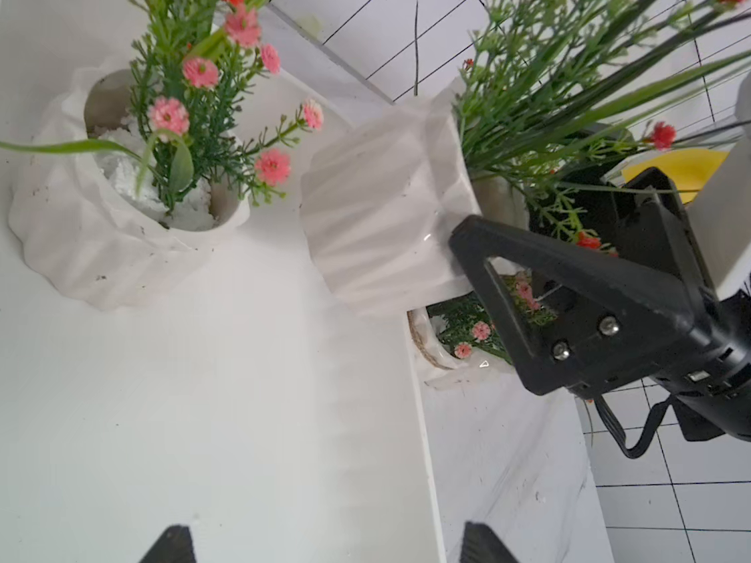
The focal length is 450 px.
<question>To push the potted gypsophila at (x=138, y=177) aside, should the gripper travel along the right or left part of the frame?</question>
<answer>Left.</answer>
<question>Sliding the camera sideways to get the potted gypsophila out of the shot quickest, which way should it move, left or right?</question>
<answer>Right.</answer>
